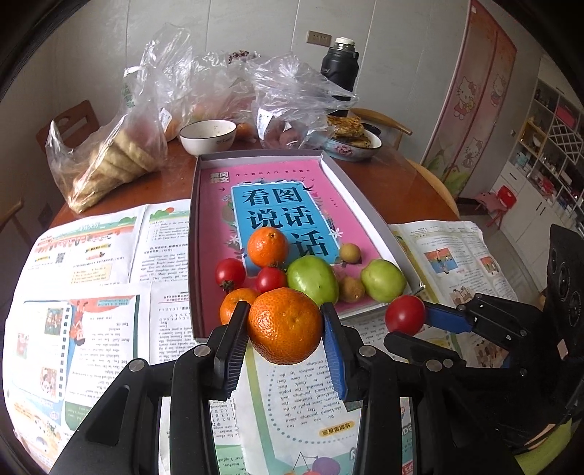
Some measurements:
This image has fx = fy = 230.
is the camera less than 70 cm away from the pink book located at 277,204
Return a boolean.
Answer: True
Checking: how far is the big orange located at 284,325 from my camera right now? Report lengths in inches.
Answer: 3.8 in
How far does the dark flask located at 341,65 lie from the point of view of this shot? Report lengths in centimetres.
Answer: 43.2 cm
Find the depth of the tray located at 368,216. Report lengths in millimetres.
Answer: 293 mm
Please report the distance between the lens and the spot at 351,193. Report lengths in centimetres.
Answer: 32.7 cm
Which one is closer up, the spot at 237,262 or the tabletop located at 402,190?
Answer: The spot at 237,262
